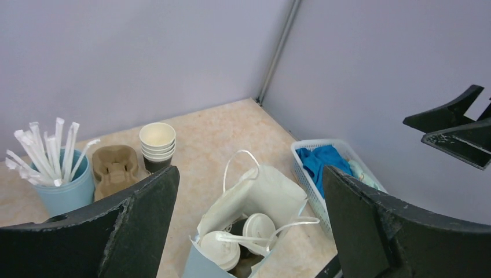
Input: is the white lid at (220, 251) more right than the gripper fingers
Output: nope
Input: gripper pushed 2 in where it points... still short of the white lid at (220, 251)?
Output: yep
